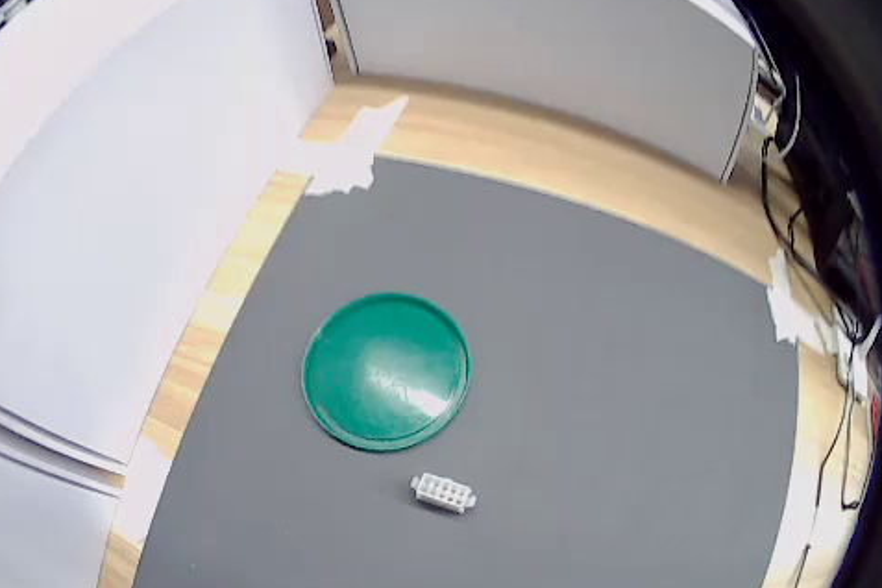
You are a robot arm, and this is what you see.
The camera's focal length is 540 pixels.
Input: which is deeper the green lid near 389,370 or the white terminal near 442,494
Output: the green lid
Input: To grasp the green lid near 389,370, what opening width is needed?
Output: approx. 3.5 inches
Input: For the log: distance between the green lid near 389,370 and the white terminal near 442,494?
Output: approx. 2.9 inches
